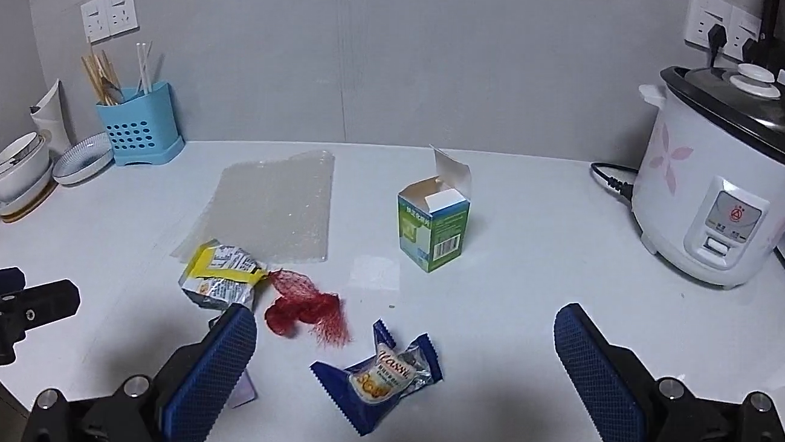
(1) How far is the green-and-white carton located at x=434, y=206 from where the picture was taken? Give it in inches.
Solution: 13.5 inches.
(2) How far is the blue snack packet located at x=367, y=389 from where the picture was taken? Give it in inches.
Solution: 9.5 inches.
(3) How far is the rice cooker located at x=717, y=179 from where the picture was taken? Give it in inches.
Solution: 10.9 inches.
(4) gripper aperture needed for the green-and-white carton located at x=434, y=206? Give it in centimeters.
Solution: 6.8 centimeters.
